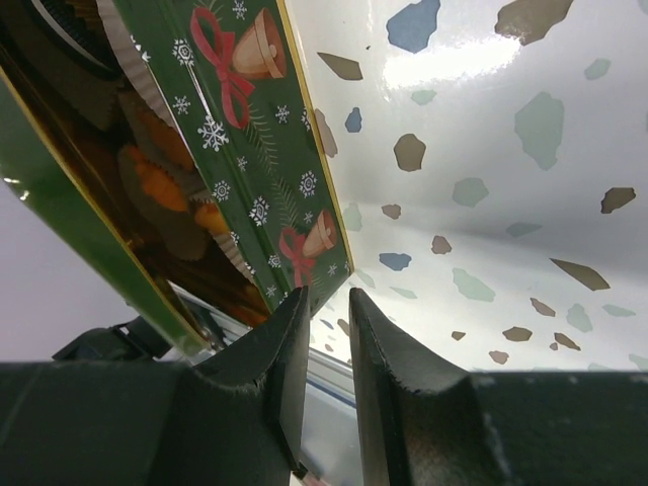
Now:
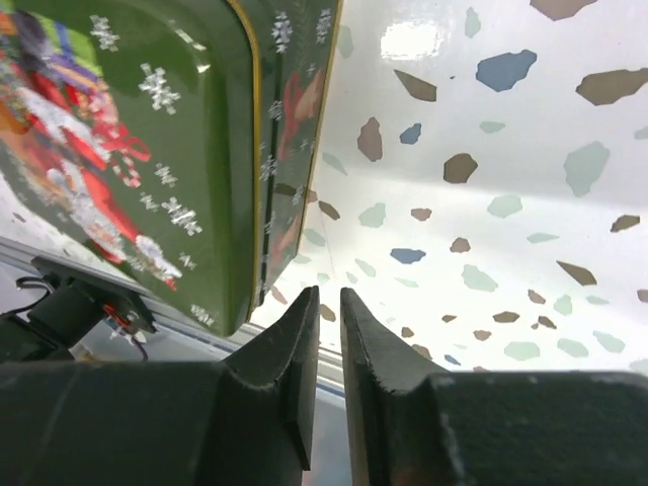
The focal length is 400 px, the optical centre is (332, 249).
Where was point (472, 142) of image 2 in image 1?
[411, 119]
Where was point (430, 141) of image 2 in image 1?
[373, 125]
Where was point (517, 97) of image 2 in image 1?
[437, 55]
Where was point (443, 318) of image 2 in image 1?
[453, 335]
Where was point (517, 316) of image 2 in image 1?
[530, 333]
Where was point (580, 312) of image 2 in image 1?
[602, 327]
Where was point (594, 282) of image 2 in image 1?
[607, 286]
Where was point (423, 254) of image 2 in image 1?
[409, 258]
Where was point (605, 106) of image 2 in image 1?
[536, 43]
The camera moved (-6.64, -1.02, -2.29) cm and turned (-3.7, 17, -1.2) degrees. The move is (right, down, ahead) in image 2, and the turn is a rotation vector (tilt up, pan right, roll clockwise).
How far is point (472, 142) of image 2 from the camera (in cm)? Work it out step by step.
Same point in image 1: (411, 119)
Lens distortion: small
Without the rotation = (411, 119) rotated by (3.7, -17, 1.2) degrees = (295, 92)
Disparity in x = 295 - 472 = -177 px
Pixels from centre = 295 - 332 = -37 px
Depth = (focal length * move right - pixels from centre * move ahead) / disparity = (400 * (-6.64) - (-37) * (-2.29)) / (-177) = (-2656 - 84.73) / (-177) = -2740.73 / (-177) = 15.5 cm
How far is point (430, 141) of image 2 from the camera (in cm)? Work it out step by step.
Same point in image 1: (373, 125)
Lens distortion: small
Without the rotation = (373, 125) rotated by (3.7, -17, 1.2) degrees = (256, 94)
Disparity in x = 256 - 430 = -174 px
Pixels from centre = 256 - 332 = -76 px
Depth = (focal length * move right - pixels from centre * move ahead) / disparity = (400 * (-6.64) - (-76) * (-2.29)) / (-174) = (-2656 - 174.04) / (-174) = -2830.04 / (-174) = 16.3 cm
